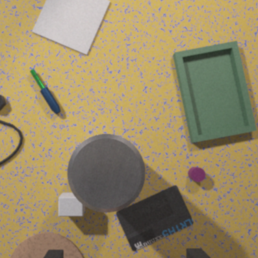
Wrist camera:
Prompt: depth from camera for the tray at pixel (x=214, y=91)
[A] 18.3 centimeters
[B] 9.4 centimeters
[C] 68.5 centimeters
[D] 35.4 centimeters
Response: [D]

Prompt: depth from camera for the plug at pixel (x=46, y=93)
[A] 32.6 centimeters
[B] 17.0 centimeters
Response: [A]

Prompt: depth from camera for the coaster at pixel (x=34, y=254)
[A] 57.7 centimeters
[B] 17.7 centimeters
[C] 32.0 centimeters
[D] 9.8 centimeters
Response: [C]

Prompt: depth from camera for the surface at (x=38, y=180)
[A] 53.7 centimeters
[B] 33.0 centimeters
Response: [B]

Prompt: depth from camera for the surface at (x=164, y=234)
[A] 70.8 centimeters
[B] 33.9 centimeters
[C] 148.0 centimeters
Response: [B]

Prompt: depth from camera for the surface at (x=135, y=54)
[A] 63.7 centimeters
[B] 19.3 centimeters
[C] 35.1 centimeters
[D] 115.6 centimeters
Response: [C]

